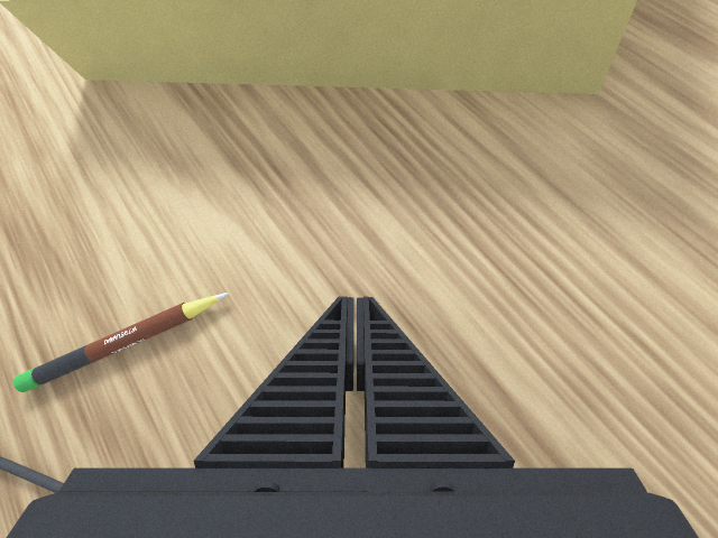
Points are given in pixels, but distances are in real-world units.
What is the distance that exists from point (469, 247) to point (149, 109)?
0.584 ft

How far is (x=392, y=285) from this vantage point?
0.165 meters

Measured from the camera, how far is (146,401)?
17.2cm

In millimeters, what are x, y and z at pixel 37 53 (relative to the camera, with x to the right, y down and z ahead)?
(-194, -130, 262)

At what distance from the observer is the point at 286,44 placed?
18.3 centimetres

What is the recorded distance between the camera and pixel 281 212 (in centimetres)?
18.6

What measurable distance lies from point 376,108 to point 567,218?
0.093m

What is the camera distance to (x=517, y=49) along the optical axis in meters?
0.160

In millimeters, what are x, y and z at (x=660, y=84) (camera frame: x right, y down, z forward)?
(115, -71, 166)

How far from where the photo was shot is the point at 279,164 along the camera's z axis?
19.5cm

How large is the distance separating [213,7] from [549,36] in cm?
12.8

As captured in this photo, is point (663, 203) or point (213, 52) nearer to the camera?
point (663, 203)

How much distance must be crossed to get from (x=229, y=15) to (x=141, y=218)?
9.6cm

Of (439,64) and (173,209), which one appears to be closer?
(439,64)

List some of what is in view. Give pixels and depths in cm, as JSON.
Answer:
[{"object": "pen", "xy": [112, 343], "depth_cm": 17.5}]

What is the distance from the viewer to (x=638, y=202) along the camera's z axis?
15.4 cm

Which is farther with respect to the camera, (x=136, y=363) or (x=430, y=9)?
(x=136, y=363)

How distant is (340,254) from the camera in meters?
0.174
